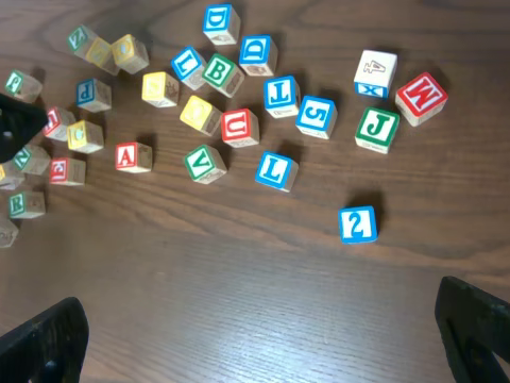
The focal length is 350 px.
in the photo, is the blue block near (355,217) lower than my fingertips nope
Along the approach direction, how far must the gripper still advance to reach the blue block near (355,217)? 19.0 cm
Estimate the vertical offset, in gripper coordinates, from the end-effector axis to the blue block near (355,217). down: 7.4 cm
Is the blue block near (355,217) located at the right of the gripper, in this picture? yep
